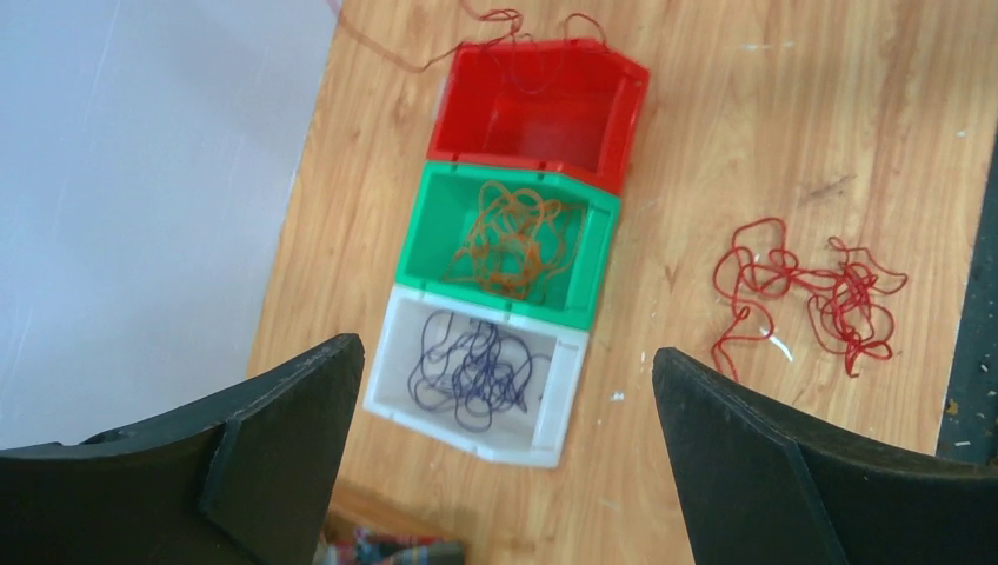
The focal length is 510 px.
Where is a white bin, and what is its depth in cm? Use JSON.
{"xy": [521, 440], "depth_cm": 44.6}
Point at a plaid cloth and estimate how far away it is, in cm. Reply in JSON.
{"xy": [393, 544], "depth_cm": 46.6}
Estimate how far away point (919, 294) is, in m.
0.370
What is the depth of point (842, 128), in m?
0.407
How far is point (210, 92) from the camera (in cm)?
56.0
